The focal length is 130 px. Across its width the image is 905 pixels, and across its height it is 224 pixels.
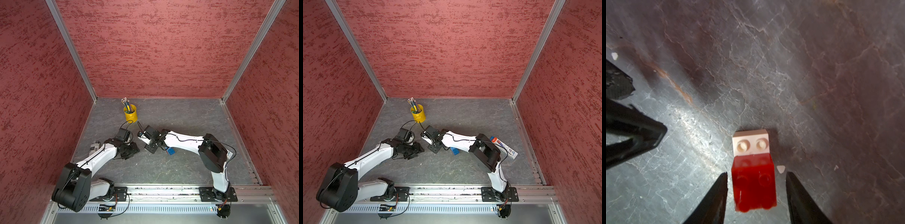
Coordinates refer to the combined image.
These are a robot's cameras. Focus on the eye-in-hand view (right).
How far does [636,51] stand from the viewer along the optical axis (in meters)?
0.117

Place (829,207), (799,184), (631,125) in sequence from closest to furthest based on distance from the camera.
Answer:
(631,125), (799,184), (829,207)

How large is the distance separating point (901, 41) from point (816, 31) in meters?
0.091

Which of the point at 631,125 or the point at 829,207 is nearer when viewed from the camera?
the point at 631,125

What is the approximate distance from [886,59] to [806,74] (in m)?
0.086

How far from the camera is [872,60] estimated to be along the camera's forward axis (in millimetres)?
129

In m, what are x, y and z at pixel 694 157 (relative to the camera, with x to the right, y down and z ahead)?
(-0.061, 0.043, 0.128)

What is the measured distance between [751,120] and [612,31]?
15.1 cm

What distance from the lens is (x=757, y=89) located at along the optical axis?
126 mm

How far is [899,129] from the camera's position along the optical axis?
137 mm

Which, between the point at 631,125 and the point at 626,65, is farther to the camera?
the point at 626,65

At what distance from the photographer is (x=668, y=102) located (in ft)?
0.402

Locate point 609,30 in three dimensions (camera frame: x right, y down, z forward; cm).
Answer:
(-13.6, -7.0, 11.5)

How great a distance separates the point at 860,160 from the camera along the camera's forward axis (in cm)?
13.7

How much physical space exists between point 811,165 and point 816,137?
29 mm

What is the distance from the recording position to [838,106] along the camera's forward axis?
131 mm

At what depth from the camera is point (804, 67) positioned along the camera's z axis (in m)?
0.126
